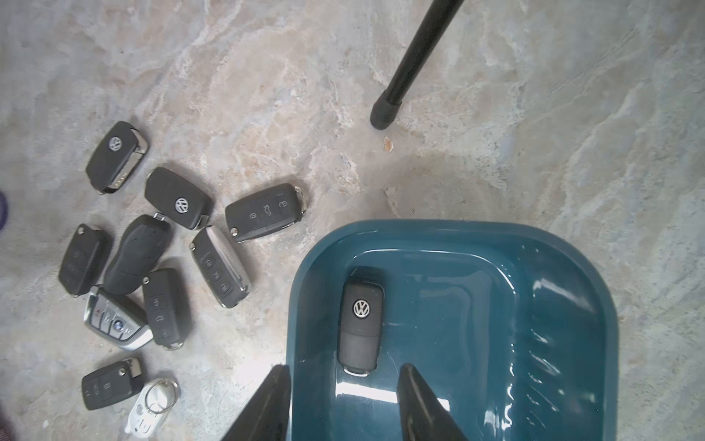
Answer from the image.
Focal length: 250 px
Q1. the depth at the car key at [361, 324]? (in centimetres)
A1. 18.7 centimetres

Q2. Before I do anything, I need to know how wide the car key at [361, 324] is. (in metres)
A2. 0.033 metres

